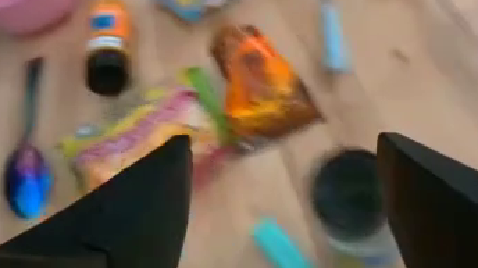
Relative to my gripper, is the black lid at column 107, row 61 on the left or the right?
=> Left.
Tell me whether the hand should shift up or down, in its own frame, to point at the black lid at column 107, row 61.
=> Down.
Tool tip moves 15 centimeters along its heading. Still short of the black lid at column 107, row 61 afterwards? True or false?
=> True.
